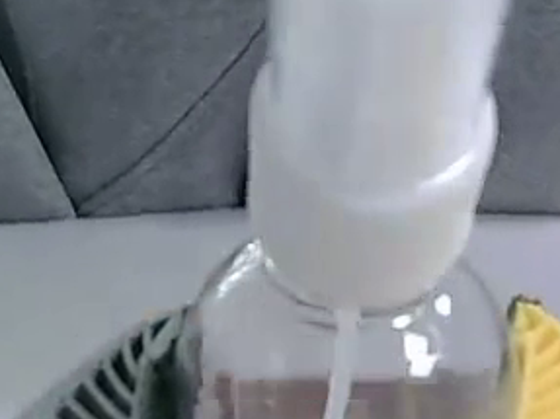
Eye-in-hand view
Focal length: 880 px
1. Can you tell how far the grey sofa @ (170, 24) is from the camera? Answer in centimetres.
41.8cm
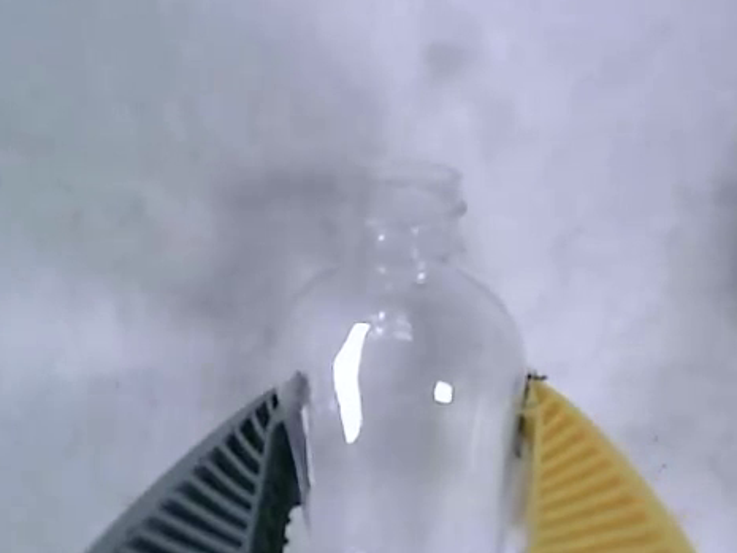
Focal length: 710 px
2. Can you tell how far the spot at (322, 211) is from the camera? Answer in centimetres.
12.7cm
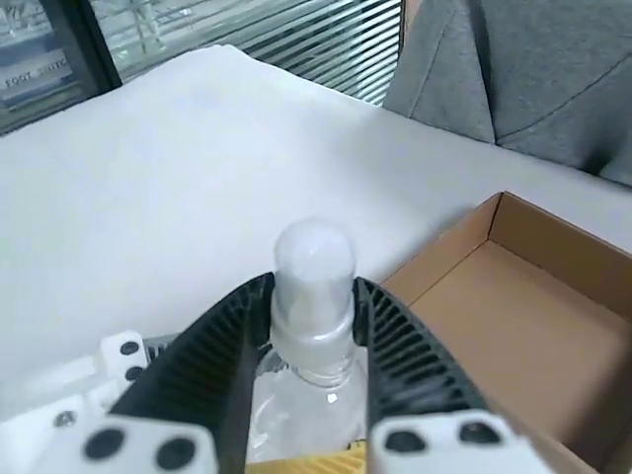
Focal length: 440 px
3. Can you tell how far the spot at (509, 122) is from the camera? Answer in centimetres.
49.3cm
